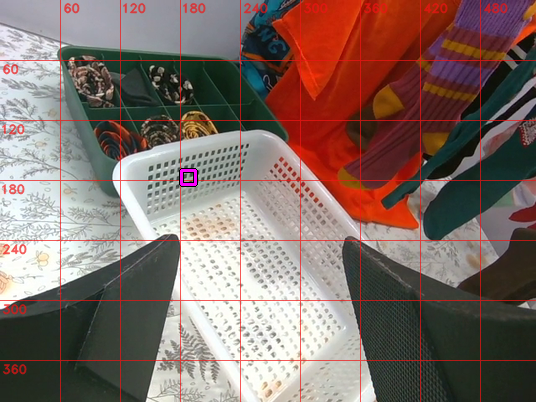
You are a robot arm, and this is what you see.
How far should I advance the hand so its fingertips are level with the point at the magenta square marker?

Approx. 231mm.

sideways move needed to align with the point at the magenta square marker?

For the point at the magenta square marker: 99mm to the left.

